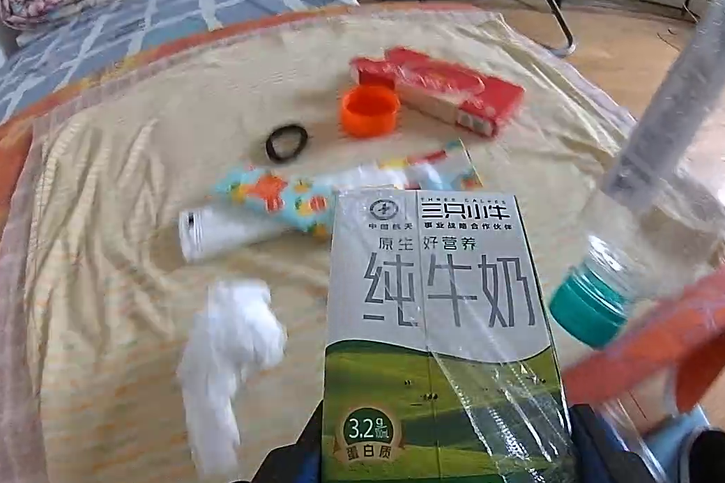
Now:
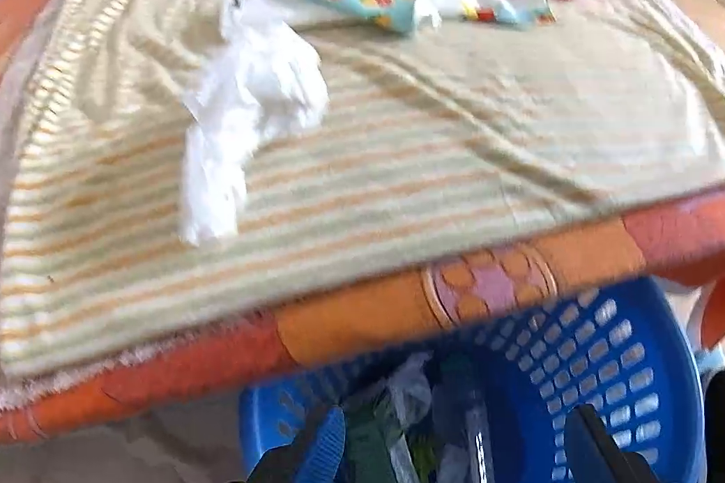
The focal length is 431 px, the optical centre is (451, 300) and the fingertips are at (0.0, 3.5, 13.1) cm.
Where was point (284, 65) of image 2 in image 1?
[245, 327]
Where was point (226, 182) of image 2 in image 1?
[222, 428]
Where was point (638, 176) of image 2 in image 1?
[564, 341]
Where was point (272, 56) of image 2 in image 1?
[234, 320]
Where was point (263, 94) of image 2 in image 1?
[233, 353]
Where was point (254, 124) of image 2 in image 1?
[231, 375]
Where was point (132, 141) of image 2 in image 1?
[135, 373]
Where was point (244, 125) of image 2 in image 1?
[224, 378]
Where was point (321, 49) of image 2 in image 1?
[272, 274]
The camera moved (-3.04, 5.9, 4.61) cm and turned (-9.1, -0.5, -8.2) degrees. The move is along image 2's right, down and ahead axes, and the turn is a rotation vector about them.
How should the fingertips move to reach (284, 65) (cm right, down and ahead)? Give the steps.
Same point in image 1: (245, 327)
Lens distortion: too large to triangulate
Depth by eye ≈ 13.5 cm
Right of the camera ≈ -6.2 cm
Down from the camera ≈ -8.8 cm
Offset = (right, down, depth) − fingertips = (-6.2, -8.8, 13.5) − (0.0, 3.5, 13.1) = (-6.2, -12.3, 0.4) cm
Is that point where the fingertips would close? no
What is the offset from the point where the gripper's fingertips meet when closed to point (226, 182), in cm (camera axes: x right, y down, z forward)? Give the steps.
Same point in image 1: (222, 428)
Lens distortion: too large to triangulate
Depth by eye ≈ 13.7 cm
Right of the camera ≈ -8.1 cm
Down from the camera ≈ -4.3 cm
Offset = (right, down, depth) − fingertips = (-8.1, -4.3, 13.7) − (0.0, 3.5, 13.1) = (-8.1, -7.8, 0.6) cm
Is that point where the fingertips would close? no
